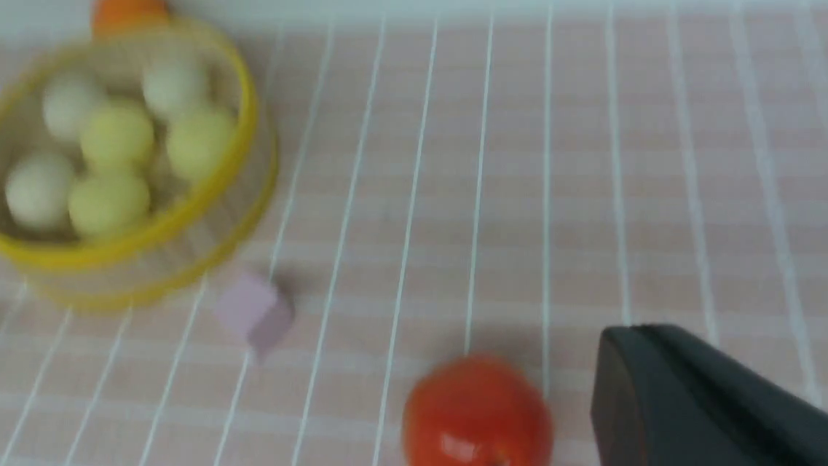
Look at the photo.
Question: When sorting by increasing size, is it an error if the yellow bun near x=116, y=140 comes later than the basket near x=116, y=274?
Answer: Yes

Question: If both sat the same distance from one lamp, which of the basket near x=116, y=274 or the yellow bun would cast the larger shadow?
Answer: The basket

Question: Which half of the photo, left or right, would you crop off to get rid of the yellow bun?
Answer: Left

